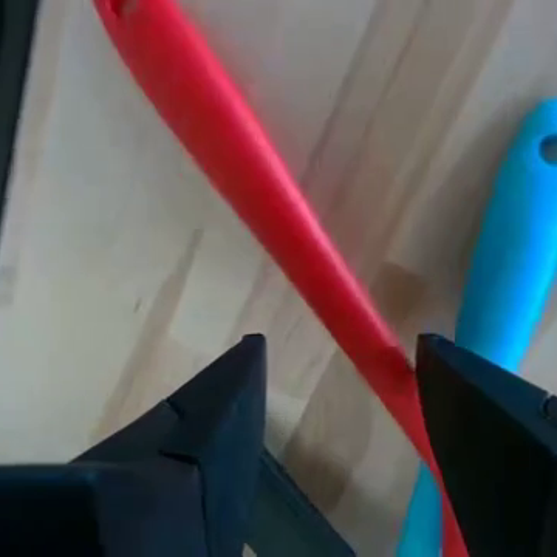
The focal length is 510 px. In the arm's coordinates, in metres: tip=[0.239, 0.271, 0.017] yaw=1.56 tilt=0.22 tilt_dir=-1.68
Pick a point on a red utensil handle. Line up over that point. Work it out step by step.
Red utensil handle: at (260, 184)
Going straight down, the gripper lands at: (357, 346)
Error right in the image ≈ -0.021 m
Error up in the image ≈ 0.036 m
Image right, in the arm's axes = (cos(yaw), sin(yaw)) = (cos(1.56), sin(1.56)) = (0.011, 1.000)
Image up, in the arm's axes = (-sin(yaw), cos(yaw)) = (-1.000, 0.011)
Move = error right × image right + error up × image up = -0.021 × (0.011, 1.000) + 0.036 × (-1.000, 0.011) = (-0.036, -0.021) m
Goal = tip + move = (0.239, 0.271) + (-0.036, -0.021) = (0.203, 0.250) m
Distance to move = √((-0.036)² + (-0.021)²) = 0.042 m
Lined up already (within 0.02 m)? 0.042 ≥ 0.02, so no
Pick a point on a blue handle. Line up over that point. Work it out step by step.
Blue handle: at (515, 232)
Going straight down, the gripper lands at: (357, 346)
Error right in the image ≈ 0.032 m
Error up in the image ≈ 0.026 m
Image right, in the arm's axes = (cos(yaw), sin(yaw)) = (cos(1.56), sin(1.56)) = (0.011, 1.000)
Image up, in the arm's axes = (-sin(yaw), cos(yaw)) = (-1.000, 0.011)
Move = error right × image right + error up × image up = 0.032 × (0.011, 1.000) + 0.026 × (-1.000, 0.011) = (-0.026, 0.032) m
Goal = tip + move = (0.239, 0.271) + (-0.026, 0.032) = (0.213, 0.303) m
Distance to move = √((-0.026)² + 0.032²) = 0.041 m
Lined up already (within 0.02 m)? 0.041 ≥ 0.02, so no
